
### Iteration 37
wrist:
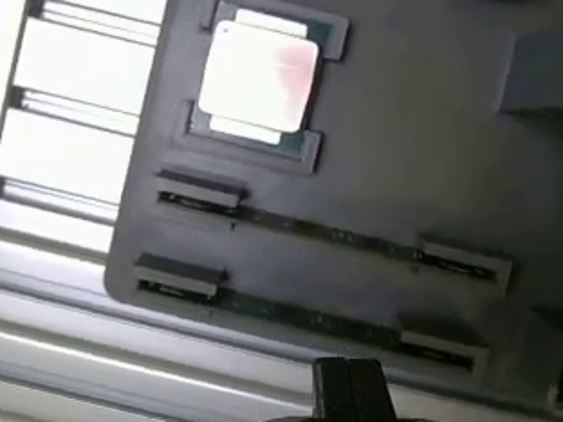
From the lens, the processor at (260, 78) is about 27.8 cm away.

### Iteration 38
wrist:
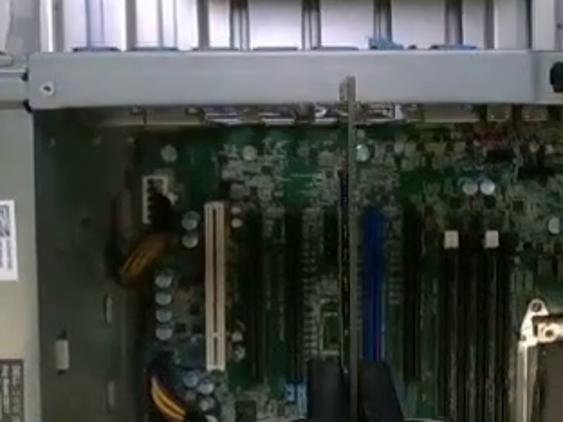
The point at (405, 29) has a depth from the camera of 38.5 cm.
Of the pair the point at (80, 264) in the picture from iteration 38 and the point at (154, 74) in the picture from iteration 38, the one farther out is the point at (80, 264) in the picture from iteration 38.
